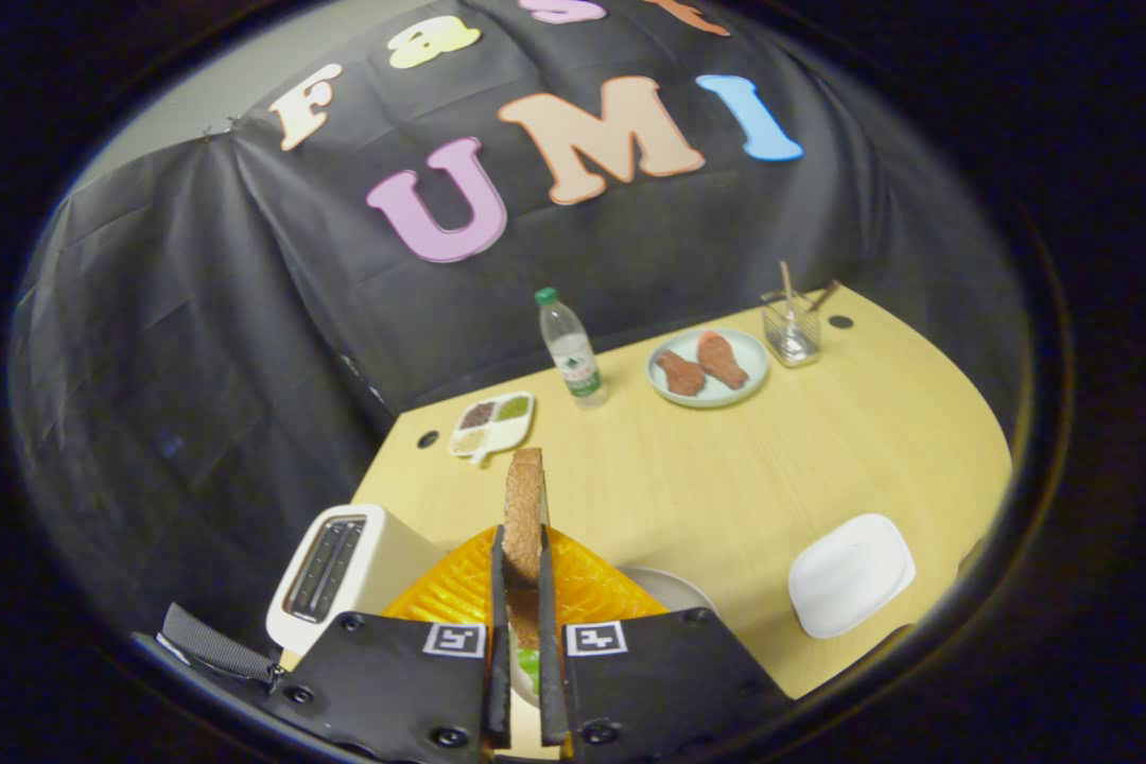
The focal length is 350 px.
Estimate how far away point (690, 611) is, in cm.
6.4
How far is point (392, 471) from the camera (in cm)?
64.4
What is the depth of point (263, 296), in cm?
69.6
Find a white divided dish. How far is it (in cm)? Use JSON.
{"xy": [497, 433], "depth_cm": 60.0}
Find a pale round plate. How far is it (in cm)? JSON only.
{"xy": [751, 353], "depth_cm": 50.8}
